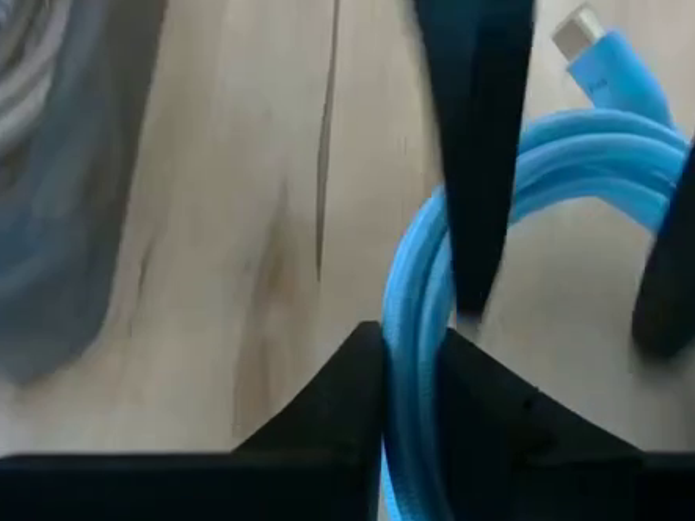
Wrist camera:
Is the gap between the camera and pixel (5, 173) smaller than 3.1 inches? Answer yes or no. no
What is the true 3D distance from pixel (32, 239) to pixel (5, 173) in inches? roughly 0.7 inches
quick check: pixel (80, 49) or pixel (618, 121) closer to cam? pixel (618, 121)
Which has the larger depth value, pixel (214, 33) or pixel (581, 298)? pixel (214, 33)
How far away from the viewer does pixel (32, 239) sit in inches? roughly 5.4 inches
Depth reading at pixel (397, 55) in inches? roughly 7.6 inches
